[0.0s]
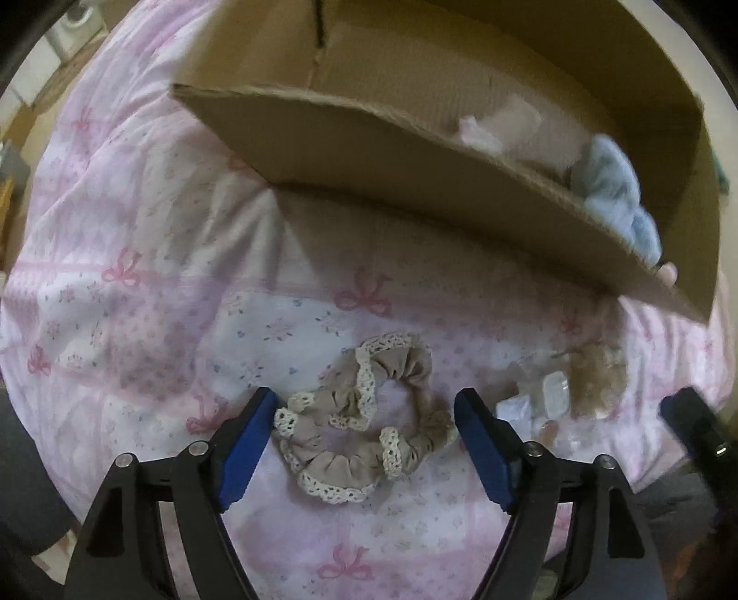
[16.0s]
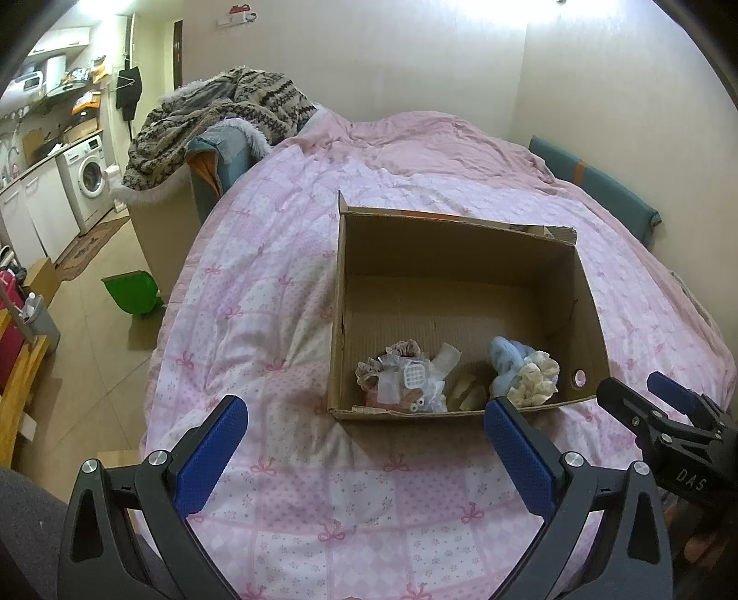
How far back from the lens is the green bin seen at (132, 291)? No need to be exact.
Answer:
~81 centimeters
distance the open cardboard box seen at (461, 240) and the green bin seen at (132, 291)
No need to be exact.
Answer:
~112 centimeters
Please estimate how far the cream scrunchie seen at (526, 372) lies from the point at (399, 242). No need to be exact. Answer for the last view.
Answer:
~19 centimeters
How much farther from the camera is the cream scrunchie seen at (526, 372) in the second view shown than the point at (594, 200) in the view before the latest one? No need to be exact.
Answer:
13 centimeters
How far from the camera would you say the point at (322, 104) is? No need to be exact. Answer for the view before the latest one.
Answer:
~4 centimeters
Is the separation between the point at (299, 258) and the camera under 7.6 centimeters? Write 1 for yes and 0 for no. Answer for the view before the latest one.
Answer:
0
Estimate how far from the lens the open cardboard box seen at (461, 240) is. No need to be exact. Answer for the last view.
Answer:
~29 centimeters
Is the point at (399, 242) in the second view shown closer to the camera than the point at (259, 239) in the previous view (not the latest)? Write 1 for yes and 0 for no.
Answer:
0
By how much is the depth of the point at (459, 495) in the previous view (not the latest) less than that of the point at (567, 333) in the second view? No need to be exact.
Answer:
17 centimeters
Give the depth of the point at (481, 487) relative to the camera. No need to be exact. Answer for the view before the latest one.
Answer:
~12 centimeters
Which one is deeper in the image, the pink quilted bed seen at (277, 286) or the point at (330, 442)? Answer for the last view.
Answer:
the pink quilted bed seen at (277, 286)
